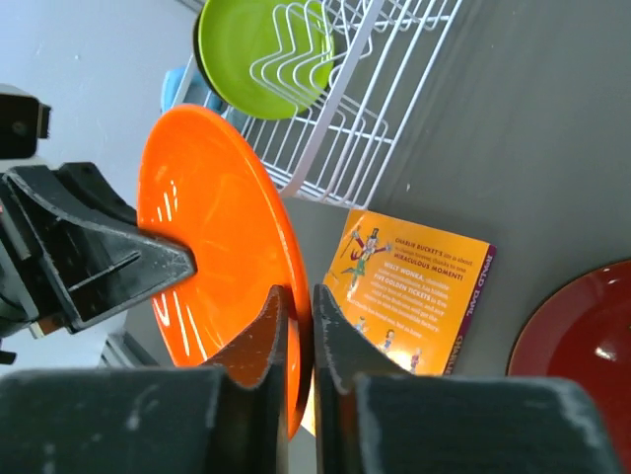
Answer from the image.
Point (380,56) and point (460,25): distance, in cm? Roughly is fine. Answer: Approx. 9 cm
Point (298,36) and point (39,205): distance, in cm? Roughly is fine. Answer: Approx. 32 cm
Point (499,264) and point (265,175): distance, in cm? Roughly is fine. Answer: Approx. 21 cm
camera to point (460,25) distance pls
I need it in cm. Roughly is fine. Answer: Approx. 33 cm
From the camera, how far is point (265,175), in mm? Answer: Approx. 123 mm
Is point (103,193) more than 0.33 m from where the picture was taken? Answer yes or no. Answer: No
